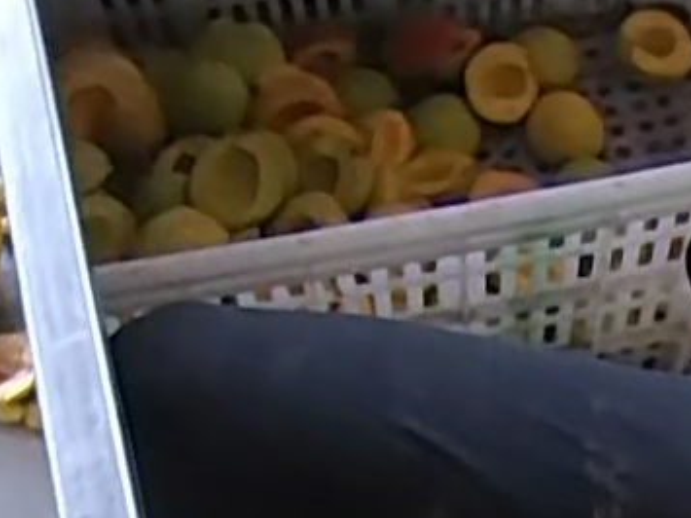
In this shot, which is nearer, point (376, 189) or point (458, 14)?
point (376, 189)

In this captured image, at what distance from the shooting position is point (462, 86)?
1004mm

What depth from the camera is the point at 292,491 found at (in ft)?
1.436

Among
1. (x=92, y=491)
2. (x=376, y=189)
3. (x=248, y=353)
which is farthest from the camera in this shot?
(x=376, y=189)

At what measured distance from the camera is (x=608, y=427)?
0.442m

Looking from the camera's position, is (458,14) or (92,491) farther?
(458,14)

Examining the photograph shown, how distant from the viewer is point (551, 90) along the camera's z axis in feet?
3.322

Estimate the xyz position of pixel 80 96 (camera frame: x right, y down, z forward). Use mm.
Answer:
(-161, -100, 831)

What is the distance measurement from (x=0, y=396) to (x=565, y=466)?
0.190 m

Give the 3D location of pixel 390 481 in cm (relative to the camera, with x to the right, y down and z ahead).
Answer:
(1.5, 7.3, 43.5)

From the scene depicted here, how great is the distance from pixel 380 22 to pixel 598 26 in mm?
180

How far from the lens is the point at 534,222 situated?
649 millimetres

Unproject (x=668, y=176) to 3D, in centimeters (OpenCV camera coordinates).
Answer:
(16.0, -4.1, 63.8)

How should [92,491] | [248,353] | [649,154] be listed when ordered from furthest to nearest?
1. [649,154]
2. [248,353]
3. [92,491]

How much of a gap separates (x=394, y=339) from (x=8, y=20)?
180 millimetres

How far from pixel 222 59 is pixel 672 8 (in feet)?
1.217

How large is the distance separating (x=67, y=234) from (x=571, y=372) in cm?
17.7

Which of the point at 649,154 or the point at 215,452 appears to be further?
the point at 649,154

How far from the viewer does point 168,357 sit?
0.447 meters

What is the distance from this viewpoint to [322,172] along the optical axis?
85.1 cm

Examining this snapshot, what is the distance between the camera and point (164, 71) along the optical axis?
98.9 centimetres

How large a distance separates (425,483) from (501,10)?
0.675 m

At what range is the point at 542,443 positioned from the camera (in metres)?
0.434
